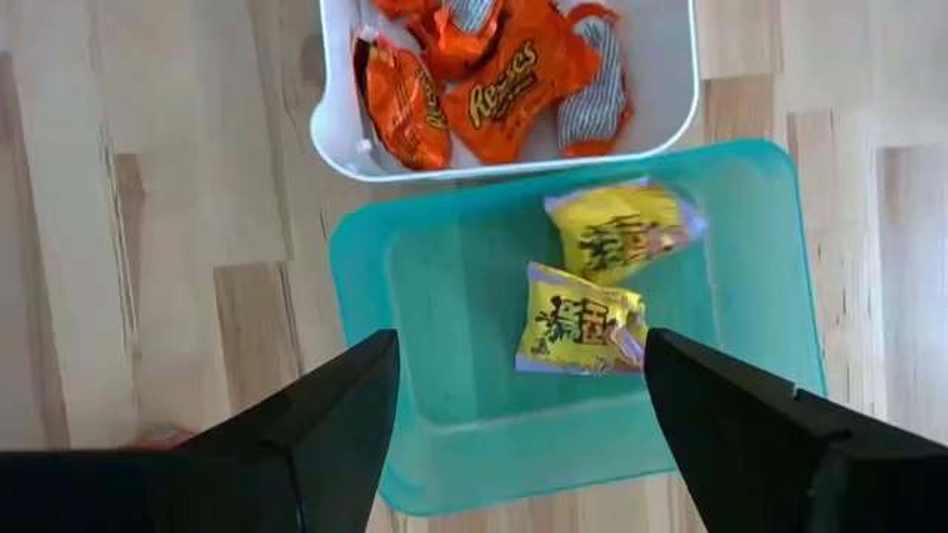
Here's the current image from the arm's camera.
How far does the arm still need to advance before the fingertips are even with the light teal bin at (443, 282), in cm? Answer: For the fingertips to be even with the light teal bin at (443, 282), the arm must advance 13.8 cm.
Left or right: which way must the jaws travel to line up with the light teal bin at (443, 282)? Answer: To reach the light teal bin at (443, 282), the hand has to go left.
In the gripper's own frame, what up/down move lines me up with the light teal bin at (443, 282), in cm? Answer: The up/down move of the end effector in its own frame that lines it up with the light teal bin at (443, 282) is 4.0 cm down.
